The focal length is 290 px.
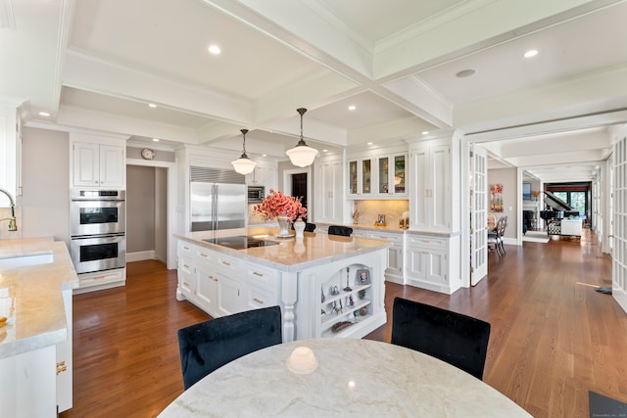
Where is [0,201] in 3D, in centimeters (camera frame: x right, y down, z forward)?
(-310, -8, 291)

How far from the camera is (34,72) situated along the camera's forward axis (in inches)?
95.1

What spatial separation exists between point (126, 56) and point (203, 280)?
7.84 ft

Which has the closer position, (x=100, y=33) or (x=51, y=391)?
(x=51, y=391)

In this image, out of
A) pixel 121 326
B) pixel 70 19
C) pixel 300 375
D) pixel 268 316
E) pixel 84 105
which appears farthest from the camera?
pixel 84 105

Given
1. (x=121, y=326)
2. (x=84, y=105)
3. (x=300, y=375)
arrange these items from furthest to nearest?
(x=84, y=105), (x=121, y=326), (x=300, y=375)

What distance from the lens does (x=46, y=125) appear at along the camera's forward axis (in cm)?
407

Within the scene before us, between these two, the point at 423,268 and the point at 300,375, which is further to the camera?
the point at 423,268

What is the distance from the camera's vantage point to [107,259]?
4492 millimetres

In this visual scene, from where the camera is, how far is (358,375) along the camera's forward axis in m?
1.05

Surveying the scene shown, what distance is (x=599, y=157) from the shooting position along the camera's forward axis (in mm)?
7082

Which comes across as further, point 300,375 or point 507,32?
point 507,32

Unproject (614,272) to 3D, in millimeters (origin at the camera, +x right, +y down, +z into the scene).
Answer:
(4003, 846, 3898)

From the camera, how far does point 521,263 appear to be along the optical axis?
20.3 feet

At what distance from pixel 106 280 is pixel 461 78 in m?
5.52

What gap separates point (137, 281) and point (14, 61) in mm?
3636

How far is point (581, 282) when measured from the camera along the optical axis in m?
4.75

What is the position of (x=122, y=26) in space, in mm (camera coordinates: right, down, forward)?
(-1455, -1391, 2240)

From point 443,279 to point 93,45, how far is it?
4.88m

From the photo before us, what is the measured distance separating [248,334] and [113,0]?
7.53 ft

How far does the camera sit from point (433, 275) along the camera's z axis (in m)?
4.46

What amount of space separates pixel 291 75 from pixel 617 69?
124 inches

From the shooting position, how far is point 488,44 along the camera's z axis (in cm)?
199
